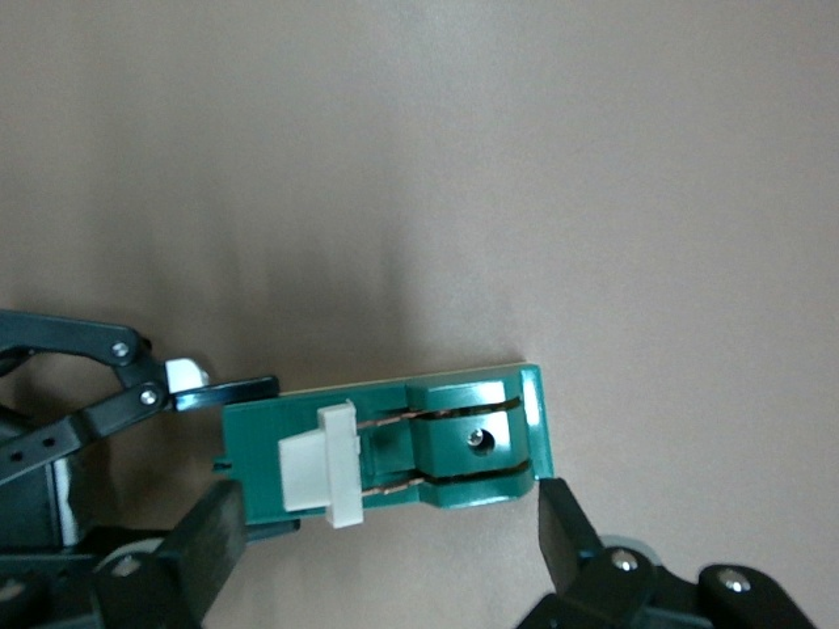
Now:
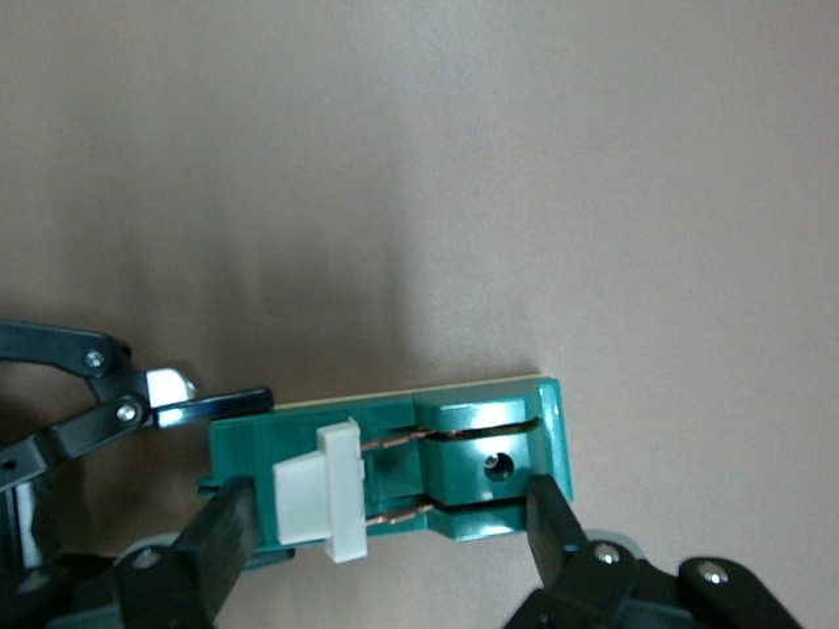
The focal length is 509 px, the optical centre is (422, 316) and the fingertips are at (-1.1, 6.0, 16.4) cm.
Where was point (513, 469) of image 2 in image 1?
[494, 445]
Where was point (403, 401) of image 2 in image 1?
[396, 386]
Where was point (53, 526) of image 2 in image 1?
[85, 498]
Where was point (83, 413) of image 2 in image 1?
[111, 397]
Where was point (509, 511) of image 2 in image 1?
[491, 482]
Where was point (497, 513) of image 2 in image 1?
[481, 484]
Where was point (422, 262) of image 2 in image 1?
[415, 260]
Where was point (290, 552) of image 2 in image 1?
[296, 523]
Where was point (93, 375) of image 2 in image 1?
[119, 364]
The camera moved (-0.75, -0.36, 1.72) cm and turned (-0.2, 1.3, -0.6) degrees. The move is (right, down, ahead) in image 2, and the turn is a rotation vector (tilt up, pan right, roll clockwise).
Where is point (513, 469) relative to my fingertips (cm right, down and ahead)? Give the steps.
Same point in image 1: (494, 445)
Lens distortion: small
Corrected for the turn = (494, 445) rotated by (0.2, -1.3, 0.6) degrees = (481, 443)
Disparity in x = 481 - 513 = -32 px
Pixels from centre = 481 - 422 = 59 px
Depth = (focal length × move right - pixels from centre × move ahead) / disparity = (509 × (-0.75) - 59 × 1.72) / (-32) = (-381.75 - 101.48) / (-32) = -483.23 / (-32) = 15.1 cm
Right of the camera = (x - centre x) × depth / focal length = (513 - 422) × 15.1 / 509 = 2.7 cm
Down from the camera = (y - centre y) × depth / focal length = (469 - 316) × 15.1 / 509 = 4.5 cm
From the fingertips = (right, down, depth) - fingertips = (2.7, 4.5, 15.1) - (-1.1, 6.0, 16.4) = (3.8, -1.5, -1.3) cm
Between the fingers? maybe
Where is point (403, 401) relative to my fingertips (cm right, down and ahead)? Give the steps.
Same point in image 1: (396, 386)
Lens distortion: small
Corrected for the turn = (396, 386) rotated by (0.2, -1.3, 0.6) degrees = (384, 384)
Disparity in x = 384 - 403 = -19 px
Pixels from centre = 384 - 422 = -38 px
Depth = (focal length × move right - pixels from centre × move ahead) / disparity = (509 × (-0.75) - (-38) × 1.72) / (-19) = (-381.75 - (-65.36)) / (-19) = -316.39 / (-19) = 16.7 cm
Right of the camera = (x - centre x) × depth / focal length = (403 - 422) × 16.7 / 509 = -0.6 cm
Down from the camera = (y - centre y) × depth / focal length = (401 - 316) × 16.7 / 509 = 2.8 cm
From the fingertips = (right, down, depth) - fingertips = (-0.6, 2.8, 16.7) - (-1.1, 6.0, 16.4) = (0.5, -3.2, 0.3) cm
Between the fingers? no
